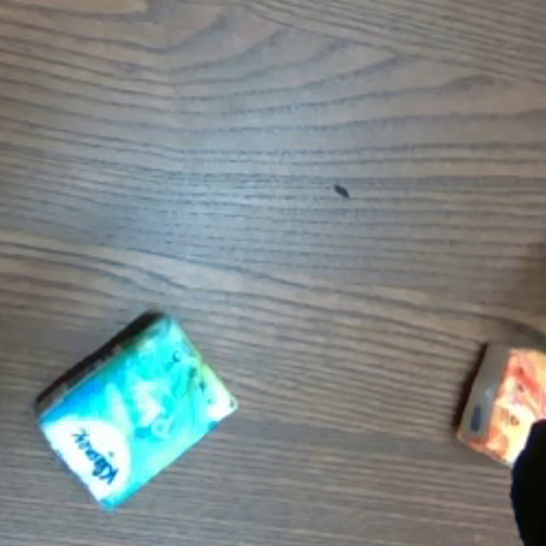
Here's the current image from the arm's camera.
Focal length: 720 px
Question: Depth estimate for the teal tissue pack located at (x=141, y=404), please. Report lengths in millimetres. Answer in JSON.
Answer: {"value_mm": 310}

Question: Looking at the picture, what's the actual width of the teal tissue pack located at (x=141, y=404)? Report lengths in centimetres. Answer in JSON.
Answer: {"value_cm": 7.4}

